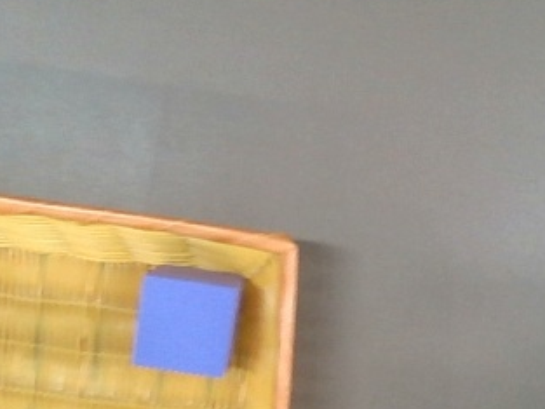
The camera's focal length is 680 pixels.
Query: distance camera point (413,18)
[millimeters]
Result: I'd say 498 mm.
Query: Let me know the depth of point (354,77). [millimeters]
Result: Its depth is about 499 mm.
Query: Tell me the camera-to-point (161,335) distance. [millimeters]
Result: It's about 437 mm away.
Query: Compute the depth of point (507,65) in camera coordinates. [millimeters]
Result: Roughly 492 mm from the viewpoint.
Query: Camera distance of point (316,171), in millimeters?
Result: Approximately 499 mm.
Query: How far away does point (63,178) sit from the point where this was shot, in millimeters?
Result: The depth is 512 mm.
